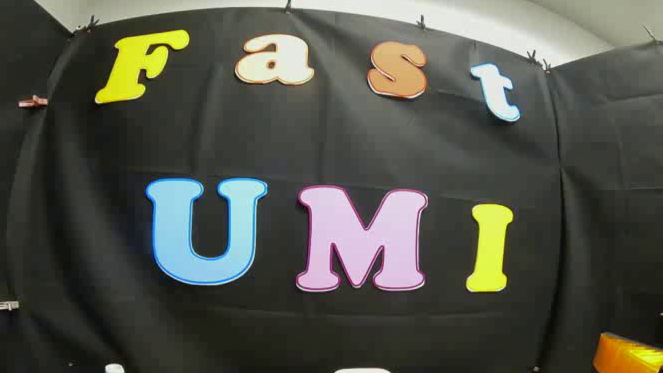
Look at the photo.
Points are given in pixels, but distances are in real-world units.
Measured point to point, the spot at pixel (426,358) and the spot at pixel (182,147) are 39in apart.
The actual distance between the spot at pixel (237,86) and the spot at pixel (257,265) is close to 23in.
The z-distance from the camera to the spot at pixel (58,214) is 28in.
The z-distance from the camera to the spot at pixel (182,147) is 33in.
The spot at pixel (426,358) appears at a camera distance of 32in.
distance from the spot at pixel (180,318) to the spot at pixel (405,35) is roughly 49in
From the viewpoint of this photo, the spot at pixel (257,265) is 32in away.
